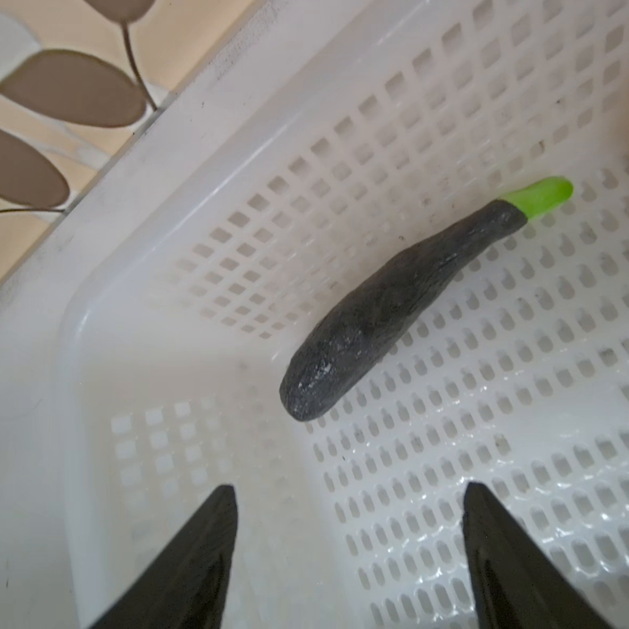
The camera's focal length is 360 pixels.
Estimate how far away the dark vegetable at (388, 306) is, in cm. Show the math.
Physical span: about 15.2 cm
Edges: (282, 401), (524, 188)
Apparent span = sqrt((524 - 282)^2 + (401 - 188)^2) = 322 px
Distance from the camera = focal length * physical span / apparent span = 360 * 15.2 / 322 = 17.0 cm
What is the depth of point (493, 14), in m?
0.11
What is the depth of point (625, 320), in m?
0.16
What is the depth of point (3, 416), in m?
0.37
